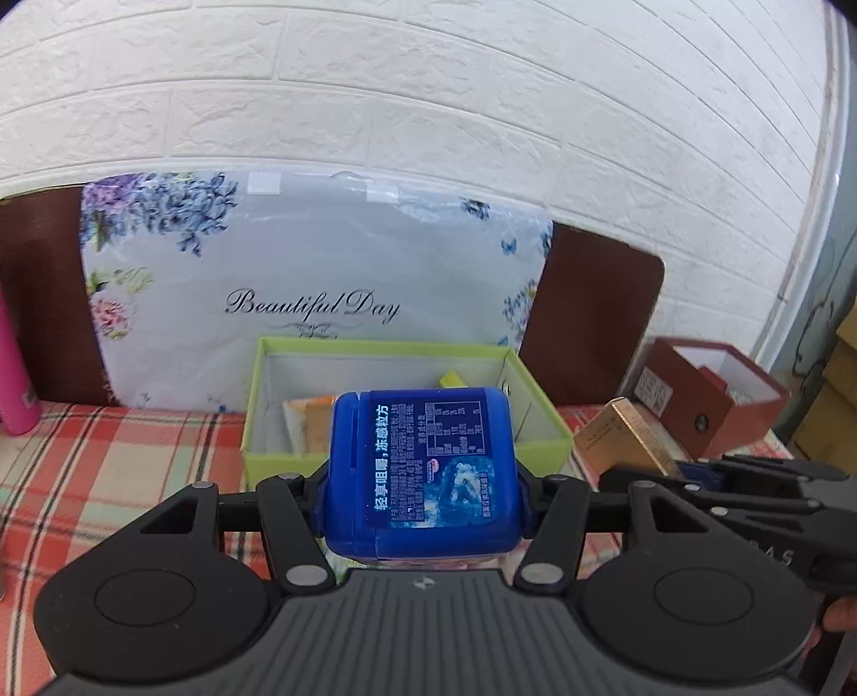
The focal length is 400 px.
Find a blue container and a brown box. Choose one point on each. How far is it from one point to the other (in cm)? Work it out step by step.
Blue container: at (421, 472), depth ≈ 10.6 cm
Brown box: at (706, 419), depth ≈ 44.8 cm
Difference across the image ≈ 39.9 cm
Depth difference = 44.8 - 10.6 = 34.2 cm
Straight-line distance = √(difference across the image² + depth difference²) = √(39.9² + 34.2²) = 52.6 cm
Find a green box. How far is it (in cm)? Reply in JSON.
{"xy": [293, 368], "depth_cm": 39.9}
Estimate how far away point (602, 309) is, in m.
0.472
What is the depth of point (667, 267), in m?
0.493
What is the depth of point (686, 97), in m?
0.350
